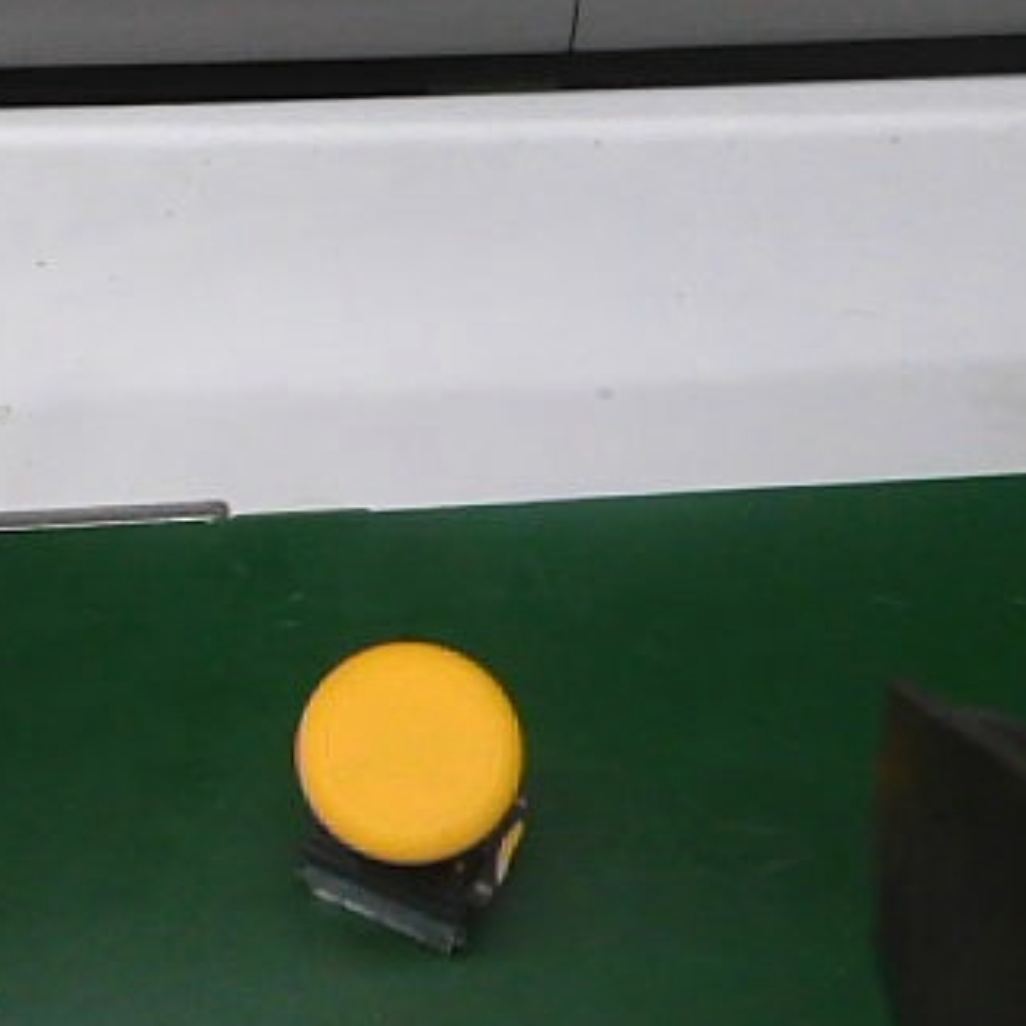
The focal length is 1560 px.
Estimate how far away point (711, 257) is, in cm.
48.3
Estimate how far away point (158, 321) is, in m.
0.47
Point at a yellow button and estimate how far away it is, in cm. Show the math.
Location: (407, 733)
Edge pixels: (298, 754), (522, 754)
Apparent size = 522 - 298 = 224 px
True size: about 4.1 cm
Depth = focal length * true size / apparent size = 1560 * 4.1 / 224 = 28.6 cm
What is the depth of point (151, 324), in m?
0.47
